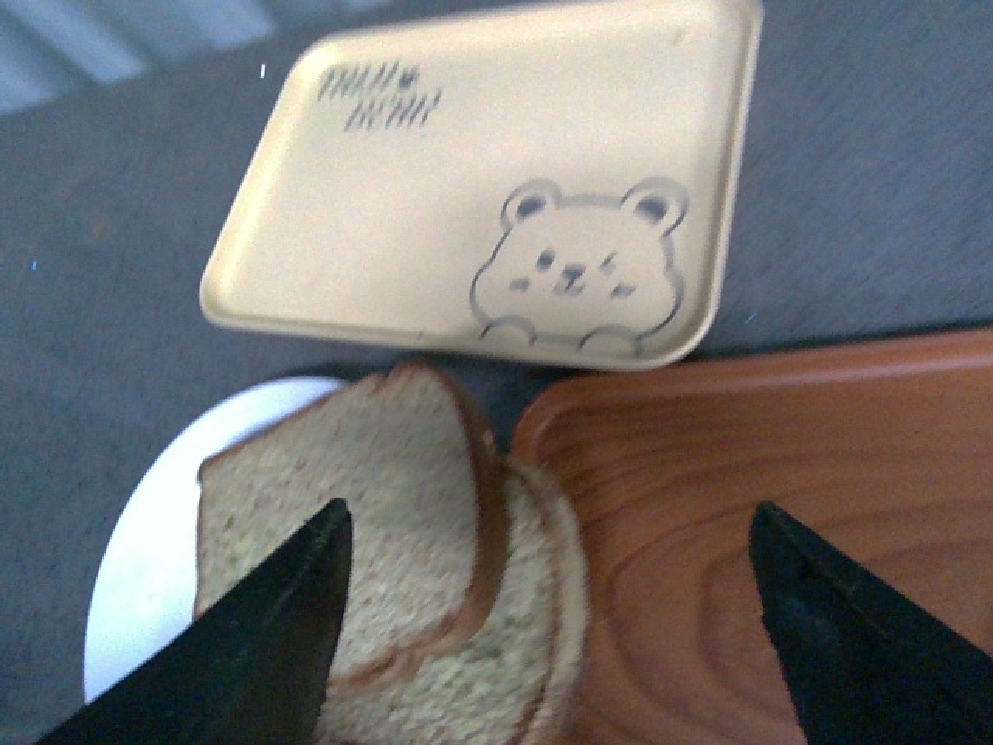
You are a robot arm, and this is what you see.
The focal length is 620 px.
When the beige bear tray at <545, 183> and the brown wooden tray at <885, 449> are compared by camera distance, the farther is the beige bear tray.
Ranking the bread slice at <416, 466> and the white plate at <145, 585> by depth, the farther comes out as the white plate.
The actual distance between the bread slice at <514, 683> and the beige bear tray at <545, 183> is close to 0.244 metres.
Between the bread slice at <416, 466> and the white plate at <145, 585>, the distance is 0.193 metres.
